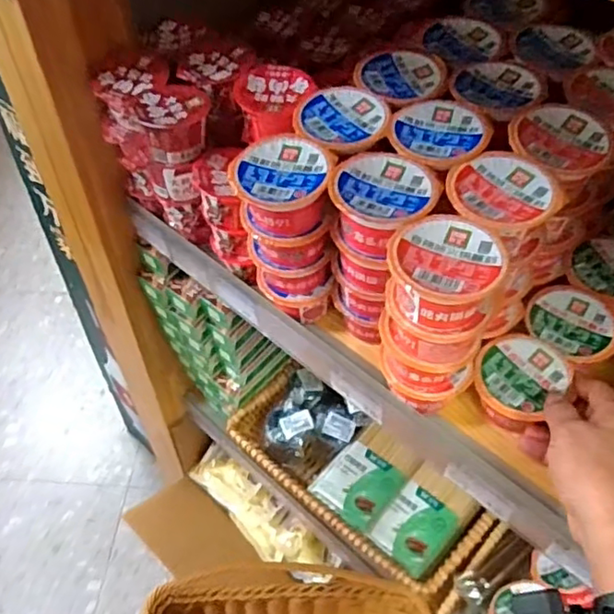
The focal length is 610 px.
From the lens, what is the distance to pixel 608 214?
1.893 feet

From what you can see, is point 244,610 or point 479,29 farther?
point 244,610

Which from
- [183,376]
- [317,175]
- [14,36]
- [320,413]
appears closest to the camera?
[317,175]

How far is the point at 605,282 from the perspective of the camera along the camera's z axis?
0.529 meters

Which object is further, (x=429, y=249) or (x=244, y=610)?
(x=244, y=610)

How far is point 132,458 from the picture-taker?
1532 mm

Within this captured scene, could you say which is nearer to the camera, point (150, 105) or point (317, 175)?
point (317, 175)

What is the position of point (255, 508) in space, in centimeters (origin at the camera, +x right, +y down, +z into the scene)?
(-8.6, 33.8, 101.7)

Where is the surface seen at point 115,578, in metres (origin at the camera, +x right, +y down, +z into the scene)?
(-0.429, 0.609, 1.358)

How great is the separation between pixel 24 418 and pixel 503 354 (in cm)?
148.4

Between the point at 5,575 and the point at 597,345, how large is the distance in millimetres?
1367

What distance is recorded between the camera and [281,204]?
0.426 m

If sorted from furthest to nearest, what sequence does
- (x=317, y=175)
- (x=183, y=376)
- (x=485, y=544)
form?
1. (x=183, y=376)
2. (x=485, y=544)
3. (x=317, y=175)

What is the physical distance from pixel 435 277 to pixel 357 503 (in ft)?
1.563

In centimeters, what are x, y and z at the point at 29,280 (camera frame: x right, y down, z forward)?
(-88.1, -8.4, 192.5)

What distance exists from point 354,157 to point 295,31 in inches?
10.85

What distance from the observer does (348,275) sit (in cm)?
48.0

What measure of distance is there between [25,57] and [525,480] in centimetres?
55.1

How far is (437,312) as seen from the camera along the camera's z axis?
0.389 m

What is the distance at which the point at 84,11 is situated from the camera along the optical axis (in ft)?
1.708

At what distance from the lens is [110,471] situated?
59.54 inches

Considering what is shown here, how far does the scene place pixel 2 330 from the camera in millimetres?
1800

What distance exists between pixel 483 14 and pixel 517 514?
444 mm
